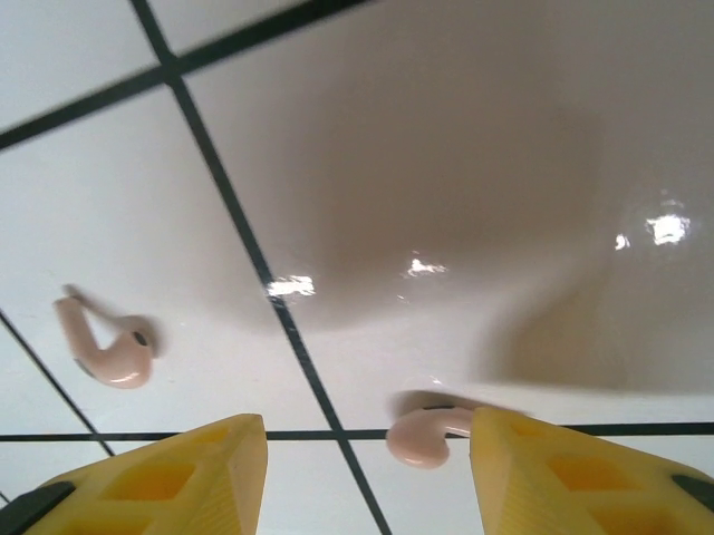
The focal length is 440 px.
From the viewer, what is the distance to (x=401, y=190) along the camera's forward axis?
0.084m

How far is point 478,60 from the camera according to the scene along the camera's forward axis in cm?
7.0

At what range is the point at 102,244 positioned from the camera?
4.41 inches

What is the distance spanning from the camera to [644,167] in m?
0.072

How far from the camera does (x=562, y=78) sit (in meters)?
0.068

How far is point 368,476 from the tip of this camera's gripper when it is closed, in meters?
0.048

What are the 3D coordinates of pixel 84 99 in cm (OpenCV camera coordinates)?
(-5.7, -3.6, 9.2)

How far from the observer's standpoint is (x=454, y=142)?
77mm

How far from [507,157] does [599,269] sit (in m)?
0.028

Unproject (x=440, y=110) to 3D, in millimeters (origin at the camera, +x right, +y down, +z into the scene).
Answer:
(14, -28, 75)

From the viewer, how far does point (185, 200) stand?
0.322ft

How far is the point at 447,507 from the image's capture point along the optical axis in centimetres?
13.0

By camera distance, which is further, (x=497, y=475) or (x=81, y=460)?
(x=81, y=460)

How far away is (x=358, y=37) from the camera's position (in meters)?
0.073

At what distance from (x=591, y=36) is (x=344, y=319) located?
0.071 meters

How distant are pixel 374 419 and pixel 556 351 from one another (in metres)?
0.051

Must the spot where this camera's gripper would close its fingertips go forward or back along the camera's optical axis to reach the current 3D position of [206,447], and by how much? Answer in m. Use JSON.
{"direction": "back", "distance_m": 0.019}

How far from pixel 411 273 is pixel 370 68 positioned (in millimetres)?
41

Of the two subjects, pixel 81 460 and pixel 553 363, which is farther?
pixel 81 460

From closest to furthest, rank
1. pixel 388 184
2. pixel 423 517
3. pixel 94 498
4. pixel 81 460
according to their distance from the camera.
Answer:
pixel 94 498
pixel 388 184
pixel 423 517
pixel 81 460

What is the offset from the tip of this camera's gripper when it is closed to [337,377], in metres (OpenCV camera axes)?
(-0.007, -0.007, 0.021)

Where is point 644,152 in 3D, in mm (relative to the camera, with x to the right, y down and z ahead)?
(46, -19, 70)

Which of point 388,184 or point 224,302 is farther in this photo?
point 224,302

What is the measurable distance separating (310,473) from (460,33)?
127 millimetres

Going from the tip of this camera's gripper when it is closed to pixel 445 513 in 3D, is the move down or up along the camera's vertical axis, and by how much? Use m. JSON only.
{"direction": "down", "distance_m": 0.038}

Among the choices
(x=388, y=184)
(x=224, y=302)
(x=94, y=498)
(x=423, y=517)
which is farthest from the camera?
(x=423, y=517)

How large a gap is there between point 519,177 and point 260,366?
81mm
